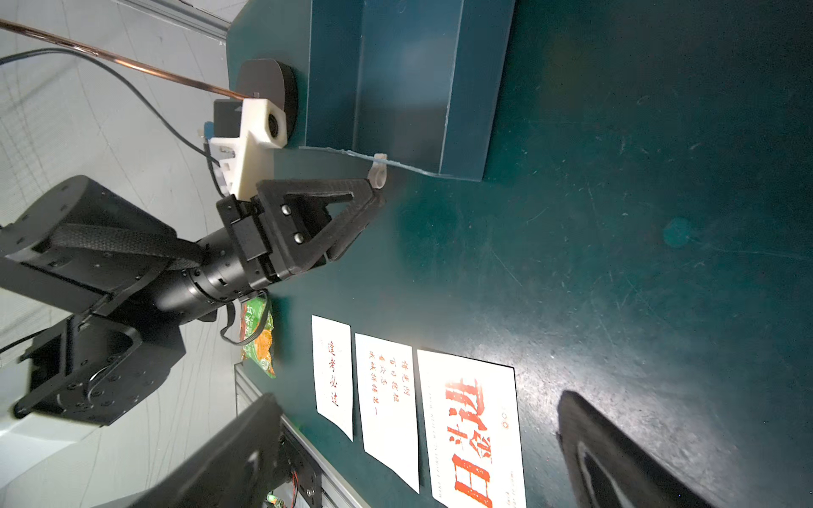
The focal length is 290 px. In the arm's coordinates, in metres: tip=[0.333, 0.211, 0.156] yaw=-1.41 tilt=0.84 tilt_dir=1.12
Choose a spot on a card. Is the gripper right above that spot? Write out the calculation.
Card: pixel (385, 371)
Going straight down, the gripper lands at: (552, 323)
Offset right in the image ~ -0.176 m
Offset up in the image ~ -0.083 m
Image right, in the arm's axes = (cos(yaw), sin(yaw)) = (cos(-1.41), sin(-1.41)) = (0.160, -0.987)
Image up, in the arm's axes = (-sin(yaw), cos(yaw)) = (0.987, 0.160)
Move = offset right * image right + offset up * image up = -0.176 * (0.160, -0.987) + (-0.083) * (0.987, 0.160) = (-0.110, 0.160) m
Target = tip + move = (0.333, 0.211) + (-0.110, 0.160) = (0.223, 0.371) m
Distance to move = sqrt((-0.110)**2 + 0.160**2) = 0.194 m
Lined up (within 0.02 m)? 0.194 >= 0.02, so no
